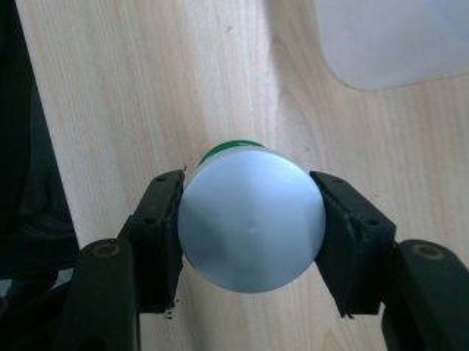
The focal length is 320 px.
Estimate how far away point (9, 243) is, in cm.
30.6
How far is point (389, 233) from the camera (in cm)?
7.0
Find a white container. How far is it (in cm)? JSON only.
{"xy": [397, 43], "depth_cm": 17.3}
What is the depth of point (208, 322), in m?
0.189
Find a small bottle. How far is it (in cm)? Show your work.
Pixel: (251, 244)
Endpoints: (187, 188), (317, 253)
Size in pixels = sqrt((317 - 187)**2 + (253 - 188)**2) = 145 px
Actual size ~ 4.0 cm
Distance = focal length * actual size / size in pixels = 320 * 4.0 / 145 = 8.8 cm
